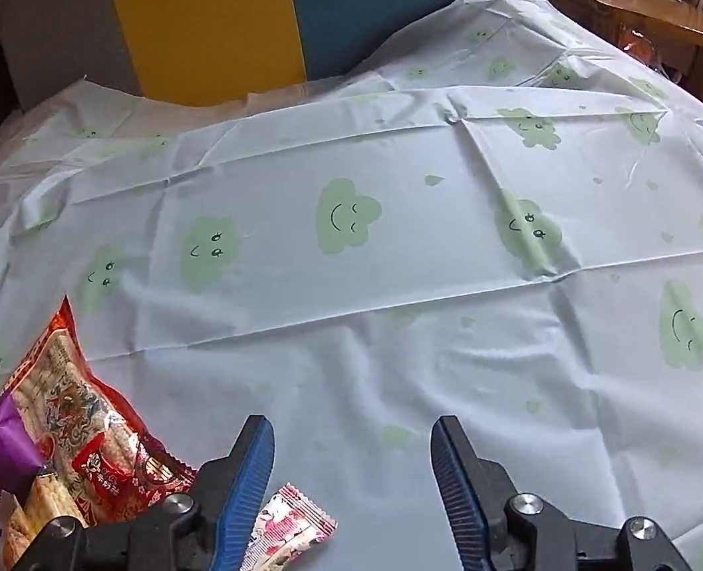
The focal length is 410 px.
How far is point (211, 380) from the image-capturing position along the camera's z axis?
0.217 meters

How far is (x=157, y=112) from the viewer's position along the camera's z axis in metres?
0.722

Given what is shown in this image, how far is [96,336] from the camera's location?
244mm

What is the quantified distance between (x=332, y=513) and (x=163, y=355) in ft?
0.454

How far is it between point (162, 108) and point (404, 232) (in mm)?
723

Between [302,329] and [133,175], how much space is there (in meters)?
0.252

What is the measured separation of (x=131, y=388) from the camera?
0.218 m

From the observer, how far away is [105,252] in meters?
0.290

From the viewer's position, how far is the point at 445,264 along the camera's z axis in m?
0.244

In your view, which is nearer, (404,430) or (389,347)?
(404,430)

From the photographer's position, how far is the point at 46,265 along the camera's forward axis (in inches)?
11.52

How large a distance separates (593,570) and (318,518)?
133 mm

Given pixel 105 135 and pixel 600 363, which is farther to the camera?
pixel 105 135

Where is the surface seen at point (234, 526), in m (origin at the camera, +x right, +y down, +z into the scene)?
(-0.025, 0.051, 0.073)

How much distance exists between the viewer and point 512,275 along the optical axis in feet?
0.764

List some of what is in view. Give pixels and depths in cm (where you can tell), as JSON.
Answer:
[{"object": "pale tablecloth", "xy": [427, 284], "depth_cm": 23.7}, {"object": "pink-white candy packet", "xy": [275, 550], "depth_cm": 14.9}, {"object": "wooden sideboard", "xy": [627, 4]}, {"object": "red bag", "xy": [82, 410], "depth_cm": 19.1}]

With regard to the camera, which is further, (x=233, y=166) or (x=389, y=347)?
(x=233, y=166)

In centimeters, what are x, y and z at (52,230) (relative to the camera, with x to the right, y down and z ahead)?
(-28.6, -5.8, 31.4)
